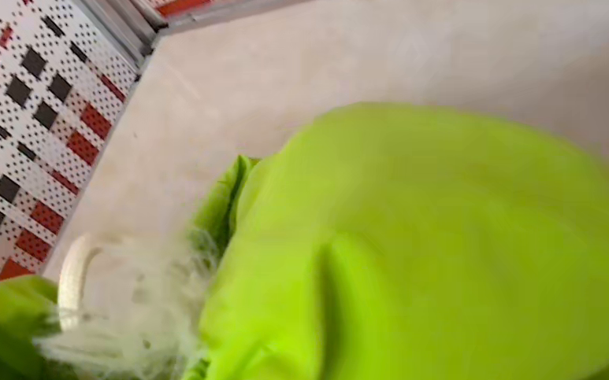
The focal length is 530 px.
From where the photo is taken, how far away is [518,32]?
316 mm

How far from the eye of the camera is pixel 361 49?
364 millimetres

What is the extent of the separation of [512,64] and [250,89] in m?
0.162

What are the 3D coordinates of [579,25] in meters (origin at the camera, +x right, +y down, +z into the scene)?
(0.115, -0.065, 0.301)

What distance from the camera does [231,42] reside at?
0.442m

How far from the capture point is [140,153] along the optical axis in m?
0.430

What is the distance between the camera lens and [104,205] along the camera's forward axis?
0.418 meters

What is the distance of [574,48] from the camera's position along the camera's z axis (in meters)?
0.296

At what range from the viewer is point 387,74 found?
342 millimetres

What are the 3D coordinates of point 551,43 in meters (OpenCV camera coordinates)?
(0.105, -0.059, 0.303)

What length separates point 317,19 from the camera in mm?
403

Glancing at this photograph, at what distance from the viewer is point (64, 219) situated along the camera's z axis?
524 millimetres

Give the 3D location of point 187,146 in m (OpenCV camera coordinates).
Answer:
(-0.087, -0.031, 0.401)
